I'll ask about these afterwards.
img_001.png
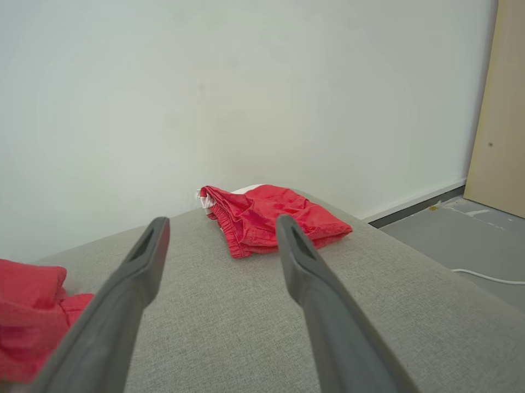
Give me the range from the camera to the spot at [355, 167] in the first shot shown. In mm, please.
828 millimetres.
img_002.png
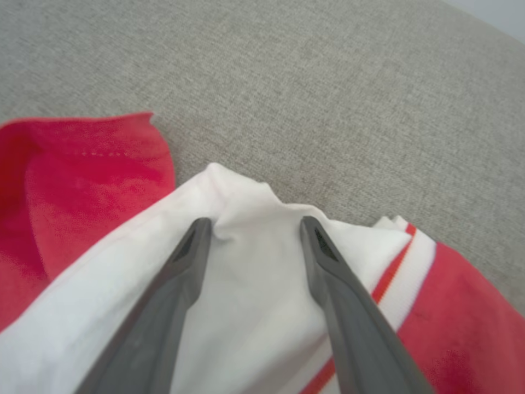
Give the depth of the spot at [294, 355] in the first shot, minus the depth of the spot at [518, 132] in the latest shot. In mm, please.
90 millimetres.
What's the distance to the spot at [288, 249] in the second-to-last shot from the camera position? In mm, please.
96 millimetres.
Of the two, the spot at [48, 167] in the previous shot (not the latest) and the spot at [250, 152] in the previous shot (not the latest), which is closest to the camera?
The spot at [48, 167] in the previous shot (not the latest).
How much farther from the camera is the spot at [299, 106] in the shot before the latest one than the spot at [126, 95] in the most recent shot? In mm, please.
579 millimetres.
